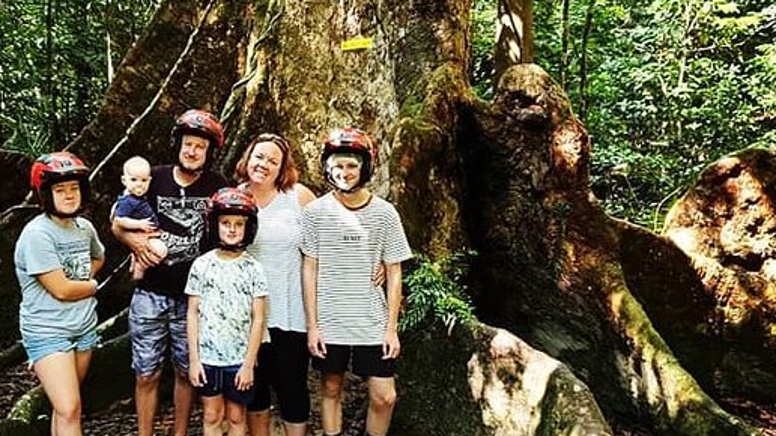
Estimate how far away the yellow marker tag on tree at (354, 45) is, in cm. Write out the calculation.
Edge pixels: (340, 45), (373, 42)
Actual size ~ 24.9 cm
Size in pixels = sqrt((373 - 340)**2 + (45 - 42)**2) = 33 px
Focal length ~ 770 px
Distance = focal length * actual size / size in pixels = 770 * 24.9 / 33 = 581.0 cm
